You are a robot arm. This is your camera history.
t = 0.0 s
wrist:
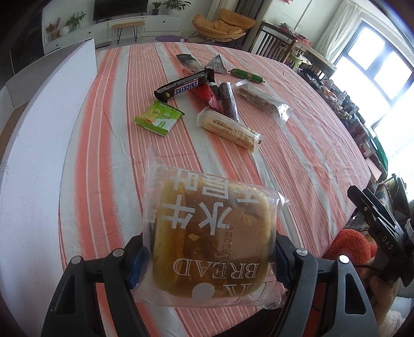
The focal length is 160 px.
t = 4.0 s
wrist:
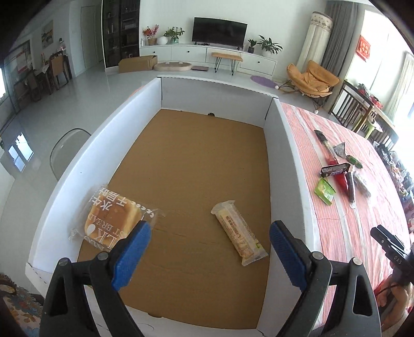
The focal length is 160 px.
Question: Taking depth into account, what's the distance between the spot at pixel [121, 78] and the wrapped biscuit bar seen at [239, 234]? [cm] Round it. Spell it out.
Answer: two hundred eighty-one centimetres

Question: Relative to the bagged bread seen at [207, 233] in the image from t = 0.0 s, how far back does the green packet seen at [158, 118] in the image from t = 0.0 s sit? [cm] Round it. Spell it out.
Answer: thirteen centimetres

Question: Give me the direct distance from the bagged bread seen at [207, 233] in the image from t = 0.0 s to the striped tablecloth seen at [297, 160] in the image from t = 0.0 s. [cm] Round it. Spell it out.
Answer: twenty-six centimetres

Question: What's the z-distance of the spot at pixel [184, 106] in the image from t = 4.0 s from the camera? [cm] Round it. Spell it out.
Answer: forty centimetres

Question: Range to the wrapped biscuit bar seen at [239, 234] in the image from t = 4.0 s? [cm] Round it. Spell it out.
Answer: twenty-three centimetres

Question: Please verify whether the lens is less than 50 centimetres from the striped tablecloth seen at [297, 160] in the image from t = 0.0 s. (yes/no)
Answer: yes

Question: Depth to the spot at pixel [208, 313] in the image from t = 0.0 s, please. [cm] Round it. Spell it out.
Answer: thirteen centimetres

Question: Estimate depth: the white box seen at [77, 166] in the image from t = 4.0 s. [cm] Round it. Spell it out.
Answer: sixteen centimetres

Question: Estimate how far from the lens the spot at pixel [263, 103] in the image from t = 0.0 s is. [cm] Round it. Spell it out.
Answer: thirty centimetres

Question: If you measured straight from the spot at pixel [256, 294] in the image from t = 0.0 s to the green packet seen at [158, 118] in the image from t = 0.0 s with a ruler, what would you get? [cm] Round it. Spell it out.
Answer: twenty-three centimetres

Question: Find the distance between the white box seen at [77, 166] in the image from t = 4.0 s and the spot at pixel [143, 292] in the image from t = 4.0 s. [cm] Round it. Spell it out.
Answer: twenty centimetres

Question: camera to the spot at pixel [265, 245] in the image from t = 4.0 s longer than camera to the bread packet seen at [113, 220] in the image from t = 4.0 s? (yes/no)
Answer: yes

